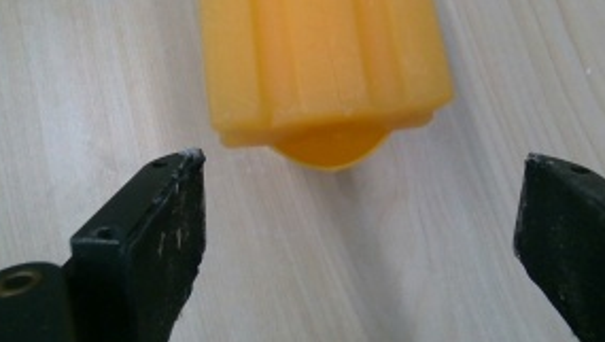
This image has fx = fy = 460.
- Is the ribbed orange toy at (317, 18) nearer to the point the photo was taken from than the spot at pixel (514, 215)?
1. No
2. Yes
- 2
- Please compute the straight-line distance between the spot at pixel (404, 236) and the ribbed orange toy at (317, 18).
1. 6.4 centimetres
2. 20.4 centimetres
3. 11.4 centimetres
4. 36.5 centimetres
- 3
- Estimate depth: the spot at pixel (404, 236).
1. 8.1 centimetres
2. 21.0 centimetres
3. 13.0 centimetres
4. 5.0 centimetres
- 2
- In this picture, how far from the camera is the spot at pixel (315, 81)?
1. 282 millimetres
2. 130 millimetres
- 2
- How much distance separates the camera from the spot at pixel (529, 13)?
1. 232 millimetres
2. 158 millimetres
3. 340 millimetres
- 1
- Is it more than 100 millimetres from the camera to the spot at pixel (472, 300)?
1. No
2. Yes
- 2
